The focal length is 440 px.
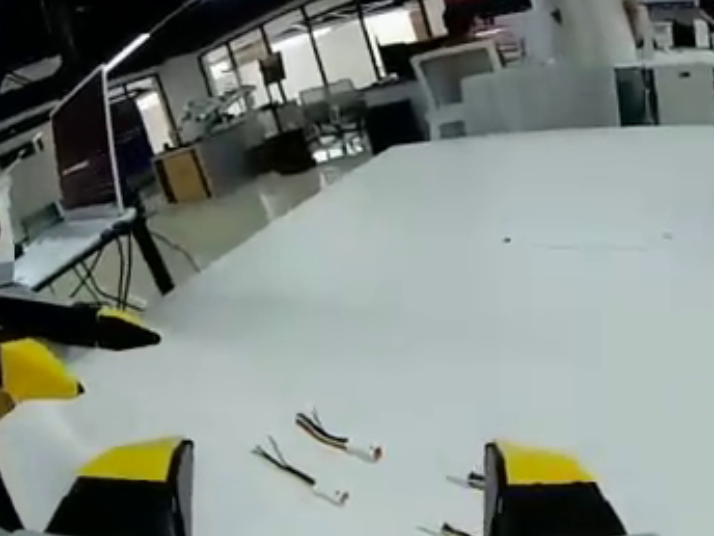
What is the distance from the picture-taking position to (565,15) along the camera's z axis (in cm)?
197.5

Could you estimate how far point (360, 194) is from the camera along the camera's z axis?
910 millimetres

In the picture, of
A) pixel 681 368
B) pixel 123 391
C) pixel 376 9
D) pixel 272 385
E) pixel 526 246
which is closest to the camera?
pixel 681 368

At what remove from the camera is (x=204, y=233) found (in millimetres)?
3662

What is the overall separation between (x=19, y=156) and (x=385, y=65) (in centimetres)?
482.1

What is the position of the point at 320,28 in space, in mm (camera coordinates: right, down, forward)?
(-436, -3130, 5126)

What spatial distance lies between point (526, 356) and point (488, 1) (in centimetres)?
301.9

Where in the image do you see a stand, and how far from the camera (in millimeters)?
[86,165], 659 millimeters

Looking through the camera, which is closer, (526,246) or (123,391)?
(123,391)

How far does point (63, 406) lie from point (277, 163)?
4726 mm

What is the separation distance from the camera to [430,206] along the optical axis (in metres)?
0.74

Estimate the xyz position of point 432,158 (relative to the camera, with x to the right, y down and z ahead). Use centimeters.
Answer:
(18.2, -25.7, 101.2)

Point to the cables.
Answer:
(289, 470)

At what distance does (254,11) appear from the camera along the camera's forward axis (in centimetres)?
507.5

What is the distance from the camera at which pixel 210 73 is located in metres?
5.43

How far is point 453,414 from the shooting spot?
1.056 feet

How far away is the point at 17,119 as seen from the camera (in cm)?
432.0

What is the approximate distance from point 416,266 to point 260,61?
498.5cm

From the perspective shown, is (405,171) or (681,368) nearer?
(681,368)
